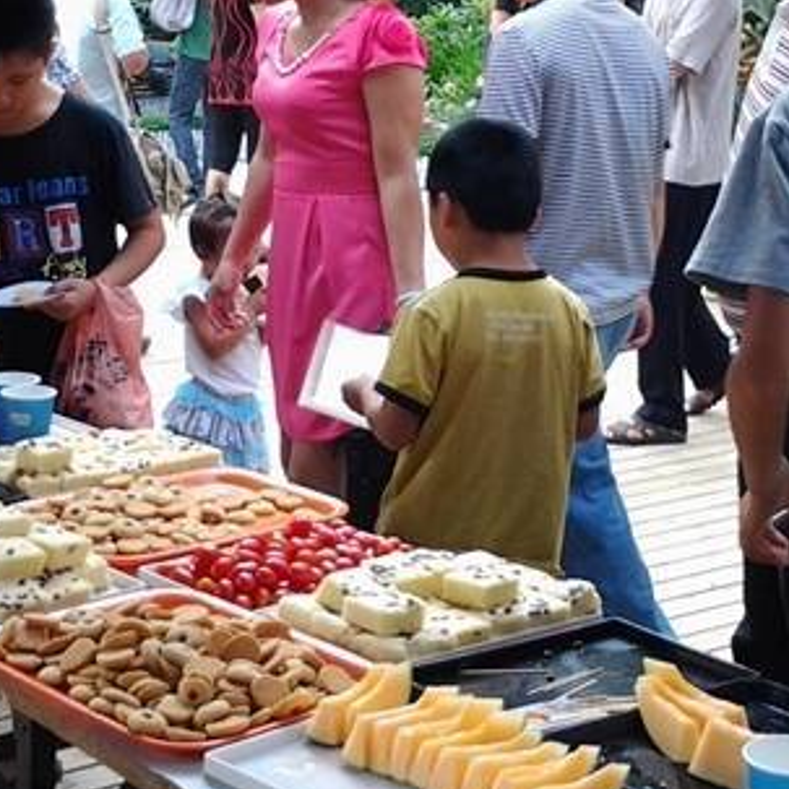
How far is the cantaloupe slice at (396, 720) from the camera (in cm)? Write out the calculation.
Endpoints: (358, 769), (450, 688)
Actual size ≈ 11.7 cm
Apparent size = √((450 − 358)² + (769 − 688)²) = 123 px
Focal length ≈ 1760 px
Distance = focal length × actual size ÷ apparent size = 1760 × 11.7 ÷ 123 = 167.4 cm
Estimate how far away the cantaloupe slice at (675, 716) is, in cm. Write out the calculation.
Endpoints: (672, 669), (673, 762)
Actual size ≈ 8.9 cm
Apparent size = √((673 − 672)² + (762 − 669)²) = 93 px
Distance = focal length × actual size ÷ apparent size = 1760 × 8.9 ÷ 93 = 168.4 cm
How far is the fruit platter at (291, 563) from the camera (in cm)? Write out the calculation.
Endpoints: (153, 572), (400, 547)
Actual size ≈ 32.3 cm
Apparent size = √((400 − 153)² + (572 − 547)²) = 248 px
Distance = focal length × actual size ÷ apparent size = 1760 × 32.3 ÷ 248 = 229.2 cm
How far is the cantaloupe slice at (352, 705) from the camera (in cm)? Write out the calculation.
Endpoints: (307, 737), (411, 671)
Actual size ≈ 12.3 cm
Apparent size = √((411 − 307)² + (737 − 671)²) = 123 px
Distance = focal length × actual size ÷ apparent size = 1760 × 12.3 ÷ 123 = 176.0 cm
